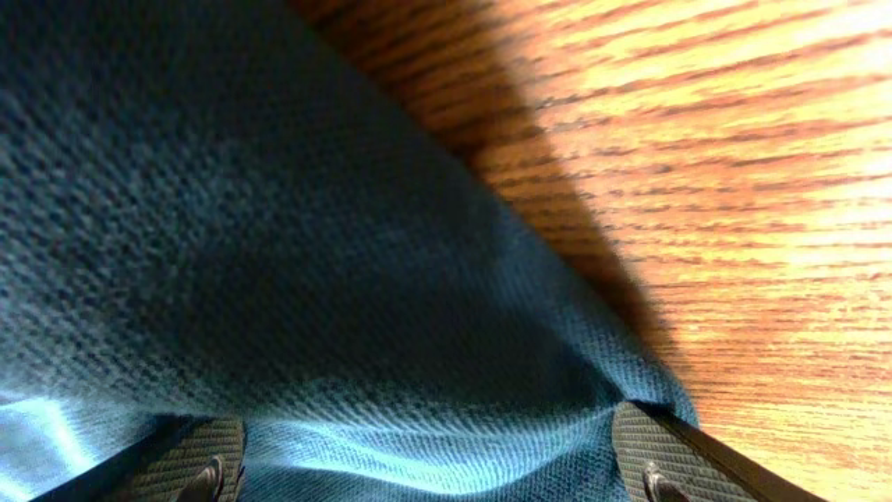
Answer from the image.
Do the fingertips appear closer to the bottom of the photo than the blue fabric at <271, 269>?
Yes
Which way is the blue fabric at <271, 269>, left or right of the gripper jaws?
Left
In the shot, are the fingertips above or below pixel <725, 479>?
Above
